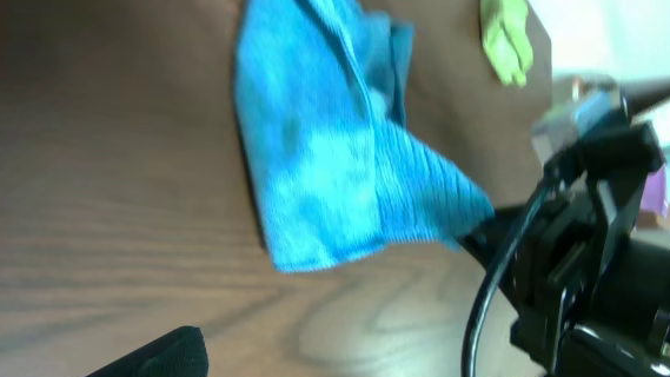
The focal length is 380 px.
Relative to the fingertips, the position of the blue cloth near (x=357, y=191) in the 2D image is higher.
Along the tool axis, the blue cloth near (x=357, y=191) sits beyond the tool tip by 20.1 cm.
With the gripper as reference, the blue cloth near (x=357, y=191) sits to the left.
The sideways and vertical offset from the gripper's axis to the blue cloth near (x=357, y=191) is 1.4 cm left and 4.4 cm down.
